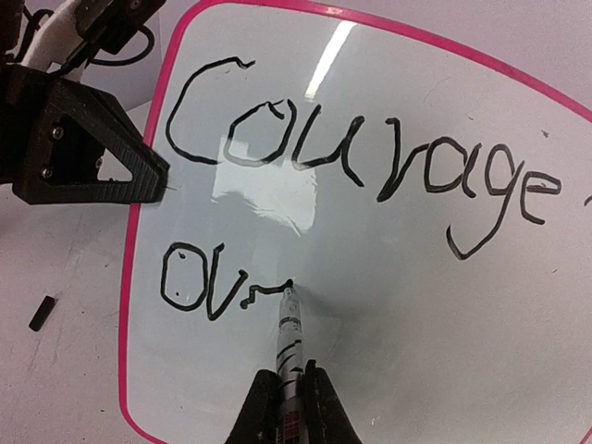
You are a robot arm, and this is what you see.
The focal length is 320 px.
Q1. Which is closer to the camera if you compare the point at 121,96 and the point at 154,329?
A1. the point at 154,329

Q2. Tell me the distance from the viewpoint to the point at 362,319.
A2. 14 centimeters

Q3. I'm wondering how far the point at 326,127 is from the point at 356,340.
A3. 10 centimeters

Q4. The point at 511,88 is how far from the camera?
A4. 12 centimeters

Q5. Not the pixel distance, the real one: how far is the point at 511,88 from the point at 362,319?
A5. 13 centimeters

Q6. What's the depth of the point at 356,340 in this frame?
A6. 15 centimeters

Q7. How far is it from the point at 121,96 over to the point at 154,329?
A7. 66 centimeters

